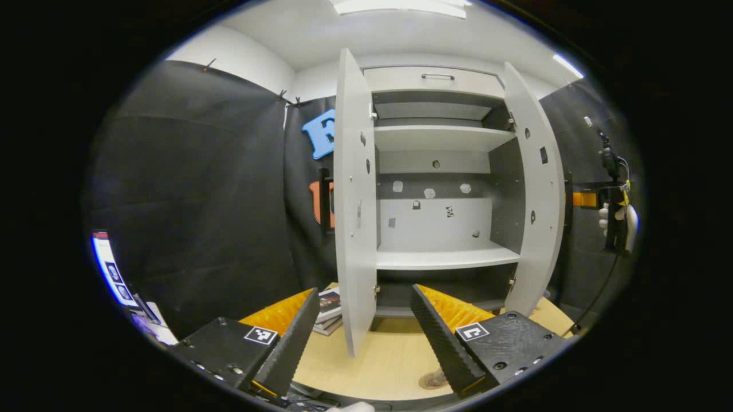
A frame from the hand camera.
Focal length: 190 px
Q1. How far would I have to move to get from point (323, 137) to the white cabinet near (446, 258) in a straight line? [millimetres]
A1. about 970 mm

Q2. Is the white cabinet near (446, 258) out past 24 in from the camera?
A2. nope

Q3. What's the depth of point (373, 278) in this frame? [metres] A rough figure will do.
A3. about 0.42 m

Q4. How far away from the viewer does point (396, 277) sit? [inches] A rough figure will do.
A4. about 28 in

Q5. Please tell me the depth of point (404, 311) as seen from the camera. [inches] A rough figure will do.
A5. about 19 in

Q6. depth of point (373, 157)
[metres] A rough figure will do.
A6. about 0.45 m

